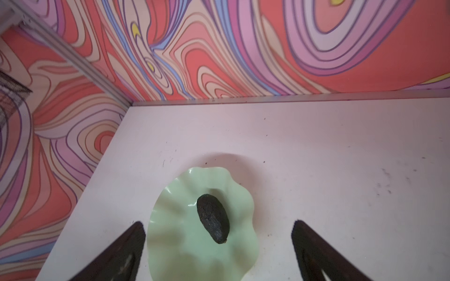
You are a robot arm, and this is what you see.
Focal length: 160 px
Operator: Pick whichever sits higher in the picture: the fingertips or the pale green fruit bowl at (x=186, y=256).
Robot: In the picture, the fingertips appear higher than the pale green fruit bowl at (x=186, y=256).
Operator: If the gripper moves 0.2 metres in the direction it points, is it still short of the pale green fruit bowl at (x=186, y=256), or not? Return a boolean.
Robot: False
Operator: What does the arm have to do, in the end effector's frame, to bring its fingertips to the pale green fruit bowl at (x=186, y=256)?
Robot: The gripper should go 0.06 metres to the left, 0.26 metres down and 0.13 metres forward.
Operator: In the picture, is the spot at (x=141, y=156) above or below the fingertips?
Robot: The spot at (x=141, y=156) appears above the fingertips in the picture.
